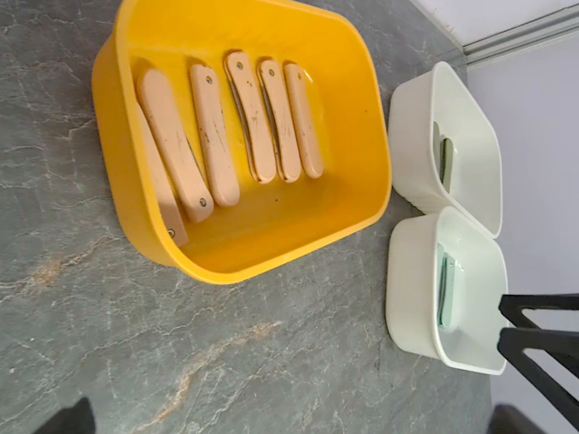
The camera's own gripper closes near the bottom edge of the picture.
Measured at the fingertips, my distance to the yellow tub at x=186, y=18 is 24.2 cm.
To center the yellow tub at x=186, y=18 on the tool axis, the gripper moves 5.9 cm left and 6.9 cm up.
